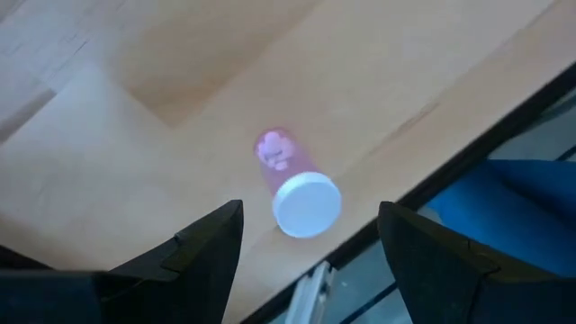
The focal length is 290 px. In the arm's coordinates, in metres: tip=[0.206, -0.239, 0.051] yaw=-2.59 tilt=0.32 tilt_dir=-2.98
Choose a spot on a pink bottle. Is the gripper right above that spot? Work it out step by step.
Pink bottle: at (307, 202)
Going straight down, the gripper lands at: (316, 215)
Gap right in the picture ≈ -0.004 m
Gap up in the picture ≈ 0.007 m
Picture right, in the arm's axes = (cos(yaw), sin(yaw)) = (cos(-2.59), sin(-2.59)) = (-0.852, -0.524)
Picture up, in the arm's axes = (-sin(yaw), cos(yaw)) = (0.524, -0.852)
Move = gap right × picture right + gap up × picture up = -0.004 × (-0.852, -0.524) + 0.007 × (0.524, -0.852) = (0.007, -0.004) m
New position = tip + move = (0.206, -0.239) + (0.007, -0.004) = (0.213, -0.243) m
Length of the move = √(0.007² + (-0.004)²) = 0.008 m
Lined up (within 0.02 m)? 0.008 < 0.02, so yes
